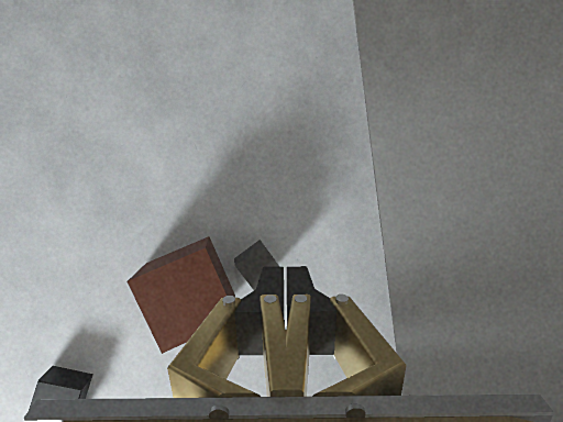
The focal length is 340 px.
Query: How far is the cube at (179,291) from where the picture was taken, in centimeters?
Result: 23.4 cm
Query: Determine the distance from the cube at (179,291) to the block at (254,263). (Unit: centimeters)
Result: 6.2 cm
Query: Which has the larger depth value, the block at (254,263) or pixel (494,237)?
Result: Pixel (494,237)
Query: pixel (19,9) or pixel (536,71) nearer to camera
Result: Pixel (19,9)
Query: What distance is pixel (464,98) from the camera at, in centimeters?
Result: 117.7 cm
